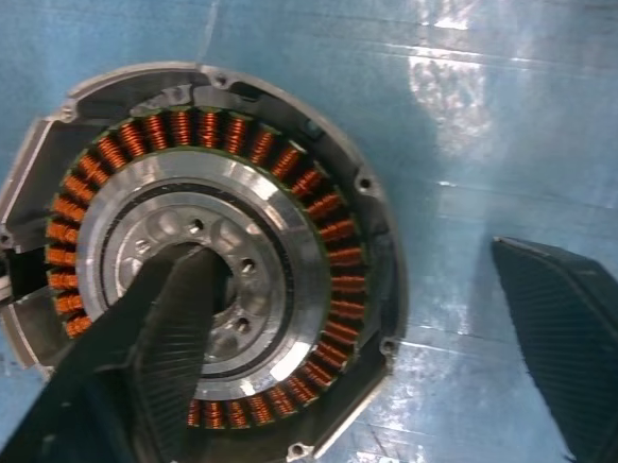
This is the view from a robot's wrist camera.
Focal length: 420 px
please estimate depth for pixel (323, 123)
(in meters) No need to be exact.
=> 0.09 meters
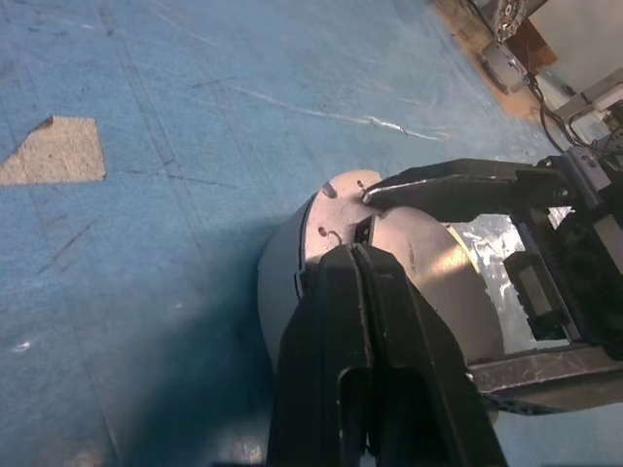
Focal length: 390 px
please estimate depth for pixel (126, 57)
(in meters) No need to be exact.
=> 0.15 meters
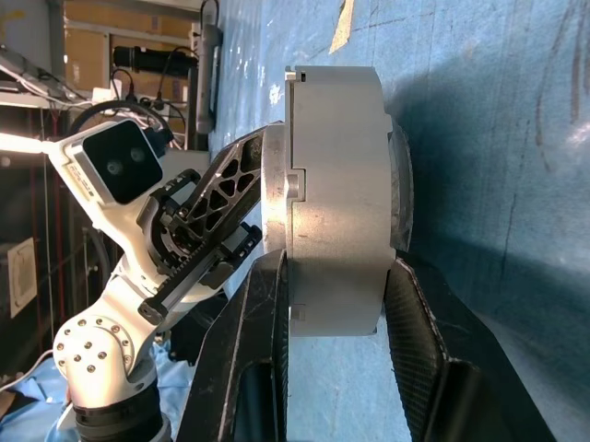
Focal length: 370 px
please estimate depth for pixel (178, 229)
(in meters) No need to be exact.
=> 0.17 meters
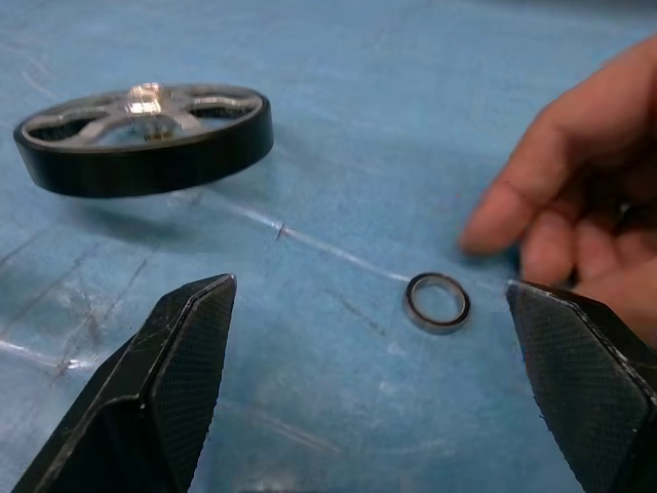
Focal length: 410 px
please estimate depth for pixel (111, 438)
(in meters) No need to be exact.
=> 0.06 meters
